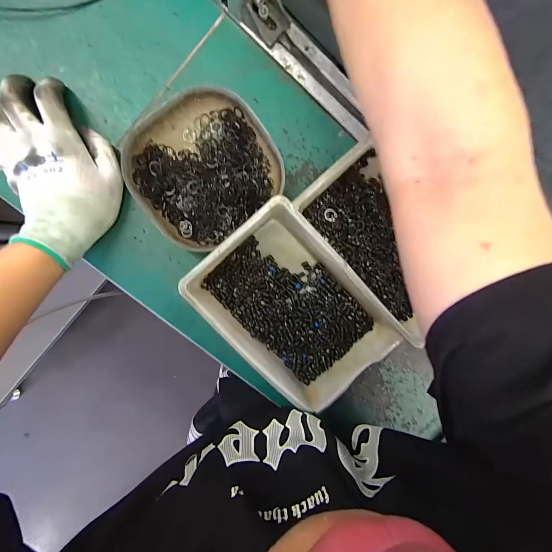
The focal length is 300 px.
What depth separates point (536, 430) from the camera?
0.142 meters

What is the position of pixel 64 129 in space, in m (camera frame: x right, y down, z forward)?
(-0.197, -0.137, 0.278)

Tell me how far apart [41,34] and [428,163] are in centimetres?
39.1

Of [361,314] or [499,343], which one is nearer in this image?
[499,343]

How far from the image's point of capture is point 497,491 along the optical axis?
152 millimetres

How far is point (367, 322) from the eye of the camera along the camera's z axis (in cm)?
35.7

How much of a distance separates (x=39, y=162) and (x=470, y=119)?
1.144 feet

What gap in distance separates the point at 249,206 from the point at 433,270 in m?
0.200

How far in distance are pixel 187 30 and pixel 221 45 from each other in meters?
0.037

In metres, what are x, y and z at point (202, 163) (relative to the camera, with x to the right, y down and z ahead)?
(-0.079, -0.121, 0.321)

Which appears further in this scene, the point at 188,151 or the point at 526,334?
the point at 188,151

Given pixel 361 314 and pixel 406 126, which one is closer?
pixel 406 126

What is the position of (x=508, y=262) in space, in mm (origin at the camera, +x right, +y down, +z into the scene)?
(125, -7, 161)

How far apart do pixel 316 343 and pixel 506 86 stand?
278mm

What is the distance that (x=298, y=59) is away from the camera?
32.5 centimetres

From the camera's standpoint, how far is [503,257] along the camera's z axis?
162mm

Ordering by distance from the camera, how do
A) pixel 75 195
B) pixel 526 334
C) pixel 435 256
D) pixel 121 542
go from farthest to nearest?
1. pixel 75 195
2. pixel 121 542
3. pixel 435 256
4. pixel 526 334

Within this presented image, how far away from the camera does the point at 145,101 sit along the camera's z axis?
0.319 metres

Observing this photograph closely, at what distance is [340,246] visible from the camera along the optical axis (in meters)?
0.329

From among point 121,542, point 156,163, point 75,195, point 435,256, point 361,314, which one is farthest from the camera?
point 361,314

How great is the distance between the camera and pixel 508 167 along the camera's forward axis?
167 millimetres

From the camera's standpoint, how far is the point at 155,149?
31.5 centimetres

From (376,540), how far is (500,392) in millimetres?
110
